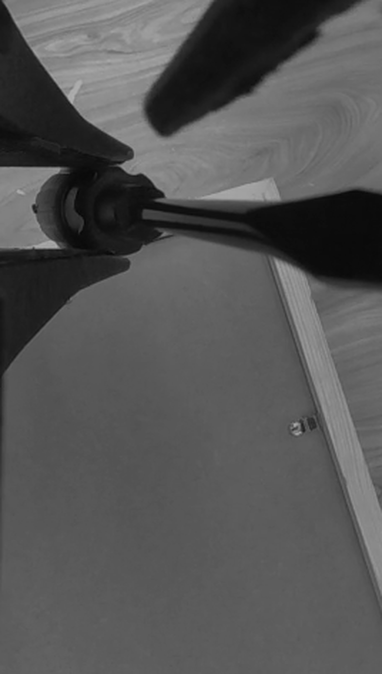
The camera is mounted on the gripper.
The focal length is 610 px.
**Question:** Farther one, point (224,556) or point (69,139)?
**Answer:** Point (224,556).

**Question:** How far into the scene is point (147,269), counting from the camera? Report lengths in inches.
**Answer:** 12.9 inches.

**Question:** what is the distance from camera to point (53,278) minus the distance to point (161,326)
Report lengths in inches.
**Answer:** -9.2 inches.

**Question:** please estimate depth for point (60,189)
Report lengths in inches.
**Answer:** 3.8 inches.

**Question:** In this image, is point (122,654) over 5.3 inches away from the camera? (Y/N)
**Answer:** Y.

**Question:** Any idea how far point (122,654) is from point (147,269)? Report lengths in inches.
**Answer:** 7.6 inches.

